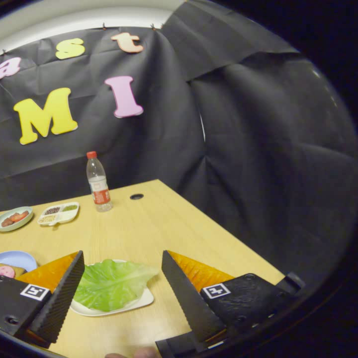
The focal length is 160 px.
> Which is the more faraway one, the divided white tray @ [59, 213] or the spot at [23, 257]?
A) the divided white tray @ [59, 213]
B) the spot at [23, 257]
A
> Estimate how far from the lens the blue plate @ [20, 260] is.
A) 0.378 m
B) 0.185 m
B
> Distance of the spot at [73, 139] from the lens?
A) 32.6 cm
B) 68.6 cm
B
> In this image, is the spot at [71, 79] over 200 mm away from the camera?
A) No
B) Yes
B
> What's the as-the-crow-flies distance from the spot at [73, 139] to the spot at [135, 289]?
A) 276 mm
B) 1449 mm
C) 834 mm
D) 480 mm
C
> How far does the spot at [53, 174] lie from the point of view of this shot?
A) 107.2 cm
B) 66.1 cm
B
